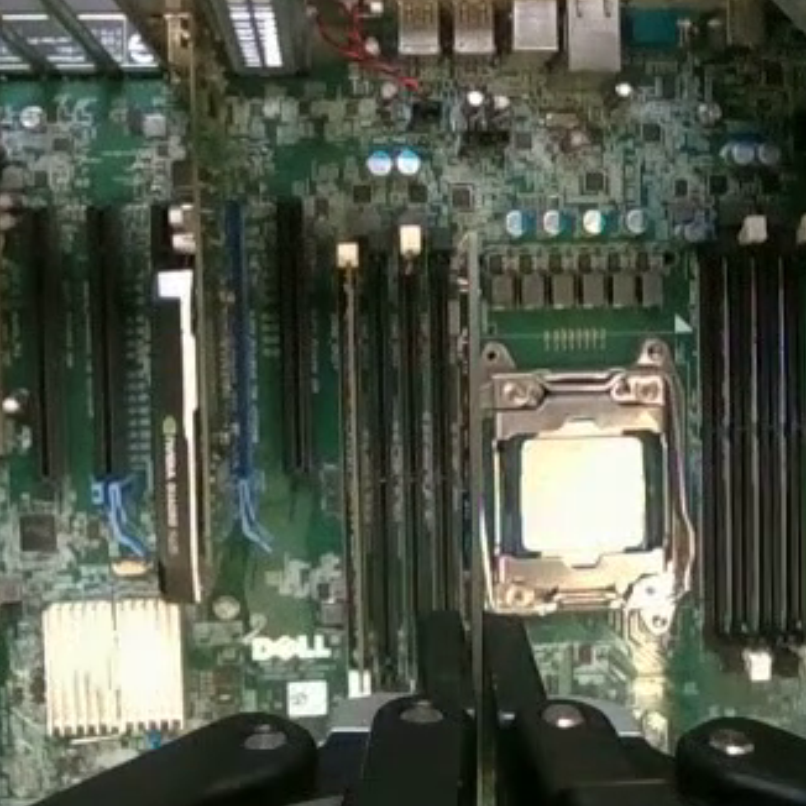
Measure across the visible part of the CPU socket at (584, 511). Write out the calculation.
Actual span ≈ 8.0 cm
Edges: (580, 371), (587, 606)
Span in pixels = √((587 − 580)² + (606 − 371)²) = 235 px
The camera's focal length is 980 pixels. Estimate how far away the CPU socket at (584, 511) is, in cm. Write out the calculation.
Depth = focal length × actual span / span in pixels = 980 × 8.0 / 235 = 33.4 cm
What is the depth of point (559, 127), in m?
0.331
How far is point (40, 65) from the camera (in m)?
0.307
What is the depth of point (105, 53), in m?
0.296
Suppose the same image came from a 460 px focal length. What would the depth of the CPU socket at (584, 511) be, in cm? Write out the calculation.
Depth = focal length × actual span / span in pixels = 460 × 8.0 / 235 = 15.7 cm
